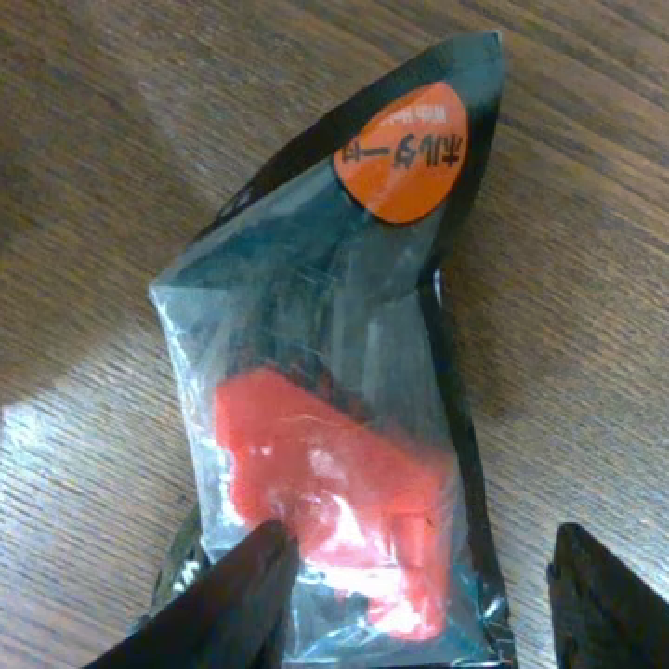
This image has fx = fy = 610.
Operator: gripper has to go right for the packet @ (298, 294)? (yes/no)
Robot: No.
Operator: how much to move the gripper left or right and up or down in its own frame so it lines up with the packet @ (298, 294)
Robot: Left 1.8 cm, up 3.8 cm.
